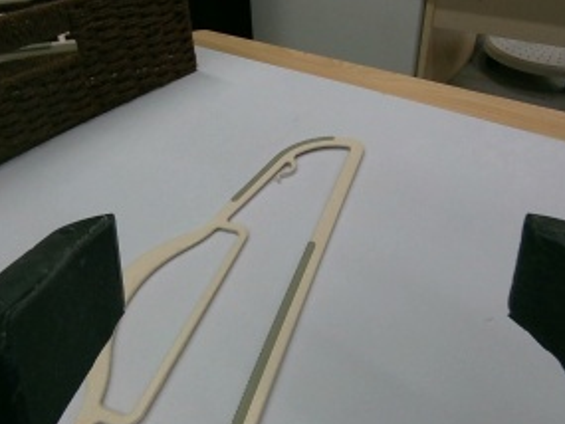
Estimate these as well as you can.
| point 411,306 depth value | 262 millimetres |
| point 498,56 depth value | 1714 millimetres |
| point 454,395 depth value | 221 millimetres |
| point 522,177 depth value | 345 millimetres |
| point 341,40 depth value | 1587 millimetres |
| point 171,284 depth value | 286 millimetres |
